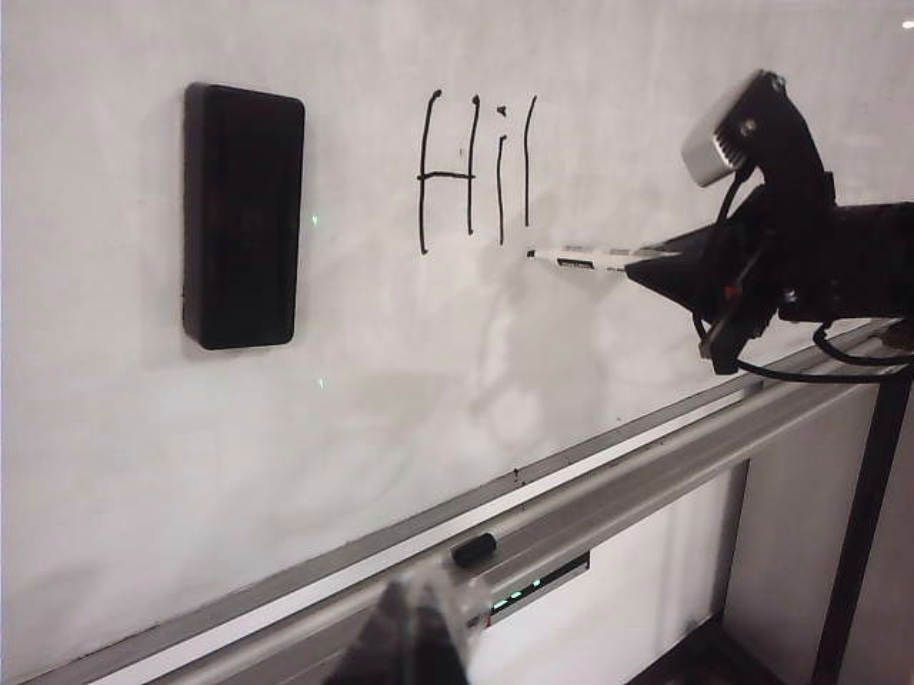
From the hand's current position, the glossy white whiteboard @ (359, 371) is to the left.
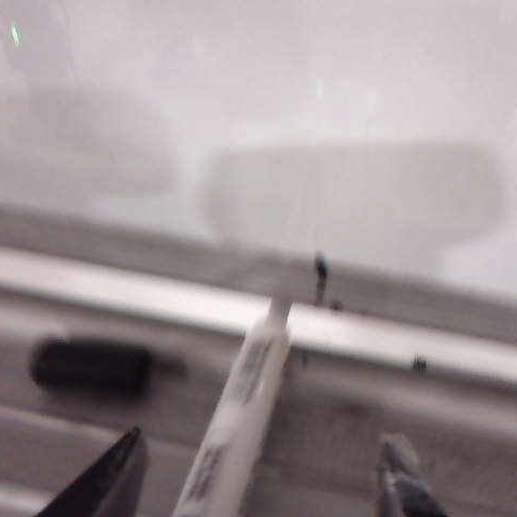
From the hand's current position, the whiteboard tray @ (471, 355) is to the right.
